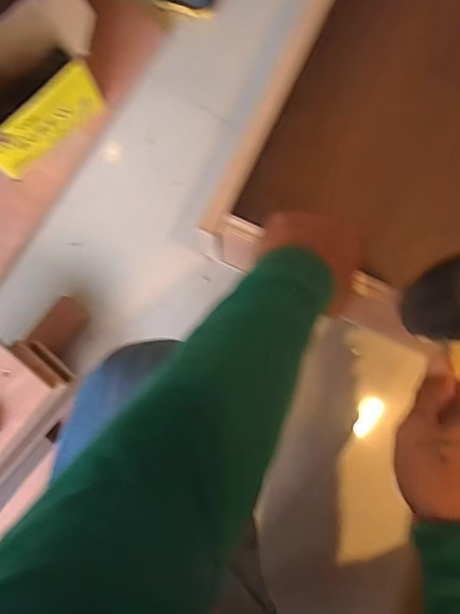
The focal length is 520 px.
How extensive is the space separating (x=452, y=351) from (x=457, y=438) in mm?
84

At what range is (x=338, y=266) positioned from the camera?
47.6cm

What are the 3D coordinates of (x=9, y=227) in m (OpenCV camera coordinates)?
(-0.280, -0.099, 0.627)

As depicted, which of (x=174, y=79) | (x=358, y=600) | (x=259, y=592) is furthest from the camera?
(x=174, y=79)

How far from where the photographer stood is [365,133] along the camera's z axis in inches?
24.55

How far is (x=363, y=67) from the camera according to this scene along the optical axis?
0.636m

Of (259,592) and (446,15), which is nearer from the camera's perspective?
(259,592)

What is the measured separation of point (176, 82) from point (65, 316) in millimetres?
316

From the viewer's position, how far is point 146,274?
64.4 cm

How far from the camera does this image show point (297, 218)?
1.599 ft

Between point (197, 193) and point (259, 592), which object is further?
point (197, 193)

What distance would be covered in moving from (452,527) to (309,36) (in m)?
0.427

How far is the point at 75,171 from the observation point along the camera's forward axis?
0.643 metres

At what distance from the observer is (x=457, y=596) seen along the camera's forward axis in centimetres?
31.3

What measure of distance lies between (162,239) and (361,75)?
0.941 feet

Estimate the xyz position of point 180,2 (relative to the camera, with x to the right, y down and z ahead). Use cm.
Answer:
(-6.5, -35.8, 64.4)

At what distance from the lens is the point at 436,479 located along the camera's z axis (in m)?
0.353

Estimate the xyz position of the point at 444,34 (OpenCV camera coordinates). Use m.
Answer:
(0.229, -0.299, 0.645)

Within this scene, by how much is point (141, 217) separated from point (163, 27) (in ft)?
0.751

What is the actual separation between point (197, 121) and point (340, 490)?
0.472 m

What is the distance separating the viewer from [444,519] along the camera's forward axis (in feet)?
1.133

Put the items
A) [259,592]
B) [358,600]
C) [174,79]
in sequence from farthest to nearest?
[174,79] → [358,600] → [259,592]
